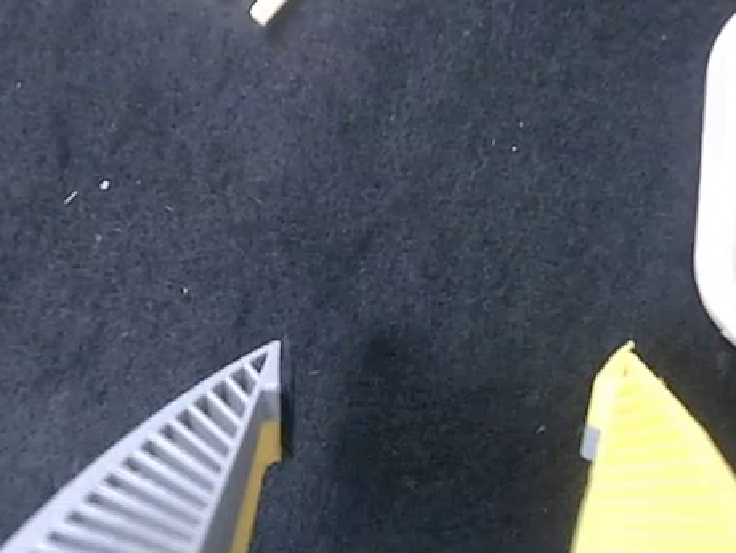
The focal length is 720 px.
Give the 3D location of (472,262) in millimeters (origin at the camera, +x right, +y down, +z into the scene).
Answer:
(22, -3, 155)

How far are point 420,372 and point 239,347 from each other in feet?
0.129

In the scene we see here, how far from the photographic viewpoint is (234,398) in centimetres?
11.5

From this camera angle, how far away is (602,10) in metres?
0.159

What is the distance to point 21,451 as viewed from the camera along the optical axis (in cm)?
15.8

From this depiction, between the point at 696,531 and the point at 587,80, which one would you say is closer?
the point at 696,531

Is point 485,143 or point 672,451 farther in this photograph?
point 485,143

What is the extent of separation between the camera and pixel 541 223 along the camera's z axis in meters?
0.154

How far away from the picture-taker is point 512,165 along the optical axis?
6.15 inches

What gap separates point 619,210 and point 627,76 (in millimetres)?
29

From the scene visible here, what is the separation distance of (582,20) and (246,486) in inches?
4.74

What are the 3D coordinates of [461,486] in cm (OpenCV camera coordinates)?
(1.9, 4.3, 14.9)

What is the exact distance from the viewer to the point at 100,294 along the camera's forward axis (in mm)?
161

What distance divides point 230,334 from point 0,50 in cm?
9.0

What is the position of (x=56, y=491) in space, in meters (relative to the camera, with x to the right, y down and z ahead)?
(-0.068, 0.047, 0.156)

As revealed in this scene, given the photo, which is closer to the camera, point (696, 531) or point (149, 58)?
point (696, 531)

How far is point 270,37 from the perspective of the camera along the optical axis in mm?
165

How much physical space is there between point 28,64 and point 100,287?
5.7 centimetres

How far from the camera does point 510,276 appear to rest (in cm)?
15.3

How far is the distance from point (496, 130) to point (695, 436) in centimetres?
7.6

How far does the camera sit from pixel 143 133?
0.541 feet
